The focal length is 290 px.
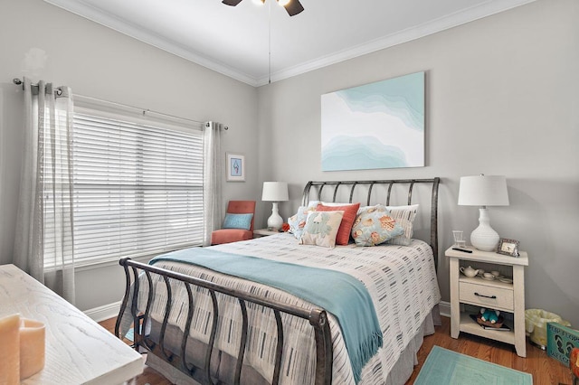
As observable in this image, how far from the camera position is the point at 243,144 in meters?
4.32

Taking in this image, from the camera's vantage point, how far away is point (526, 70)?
255cm

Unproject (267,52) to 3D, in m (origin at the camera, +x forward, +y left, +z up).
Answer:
(3.64, 0.27, 1.73)

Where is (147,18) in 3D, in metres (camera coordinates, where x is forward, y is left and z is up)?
(2.92, 1.40, 1.73)

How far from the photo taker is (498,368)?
2.02 m

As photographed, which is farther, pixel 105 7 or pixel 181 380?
pixel 105 7

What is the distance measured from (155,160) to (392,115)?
2.68 m

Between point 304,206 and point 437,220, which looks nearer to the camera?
point 437,220

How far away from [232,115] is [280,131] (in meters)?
0.70

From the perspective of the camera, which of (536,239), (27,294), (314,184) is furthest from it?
(314,184)

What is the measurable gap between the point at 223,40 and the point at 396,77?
6.47ft

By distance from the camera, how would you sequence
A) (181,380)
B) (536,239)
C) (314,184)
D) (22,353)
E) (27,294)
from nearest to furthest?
(22,353) < (27,294) < (181,380) < (536,239) < (314,184)

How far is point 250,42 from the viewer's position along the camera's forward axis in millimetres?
3400

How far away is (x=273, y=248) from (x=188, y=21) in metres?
2.42

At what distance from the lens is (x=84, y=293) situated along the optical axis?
2.75 meters

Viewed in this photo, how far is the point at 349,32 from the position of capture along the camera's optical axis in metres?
3.15

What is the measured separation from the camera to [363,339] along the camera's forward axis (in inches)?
54.8

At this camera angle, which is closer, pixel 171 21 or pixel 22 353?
pixel 22 353

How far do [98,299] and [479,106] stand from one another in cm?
407

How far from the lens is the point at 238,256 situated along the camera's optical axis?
2084mm

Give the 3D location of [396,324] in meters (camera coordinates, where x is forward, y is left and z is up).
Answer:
(1.74, -0.63, -0.78)

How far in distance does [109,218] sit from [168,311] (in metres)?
1.64

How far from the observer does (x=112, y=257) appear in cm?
295
